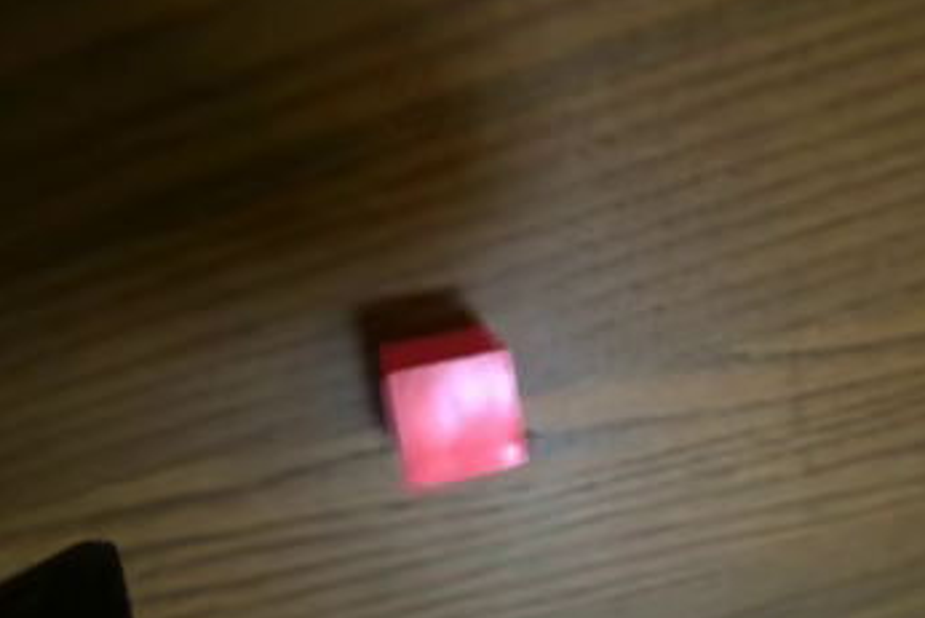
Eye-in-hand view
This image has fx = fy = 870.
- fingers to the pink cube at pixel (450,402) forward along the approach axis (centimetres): 7.8
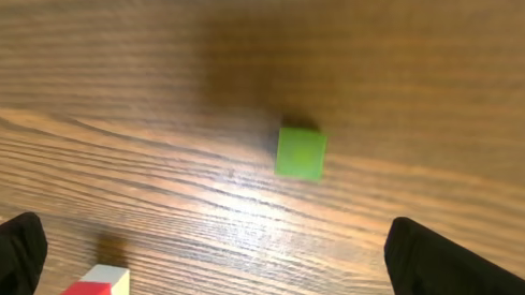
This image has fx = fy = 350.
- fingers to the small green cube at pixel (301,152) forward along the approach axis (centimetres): 9.3
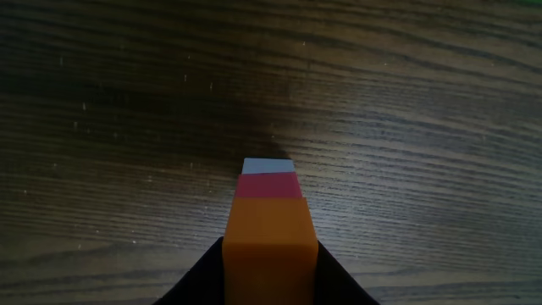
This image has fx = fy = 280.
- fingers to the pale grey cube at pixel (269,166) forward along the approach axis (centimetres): 4.9
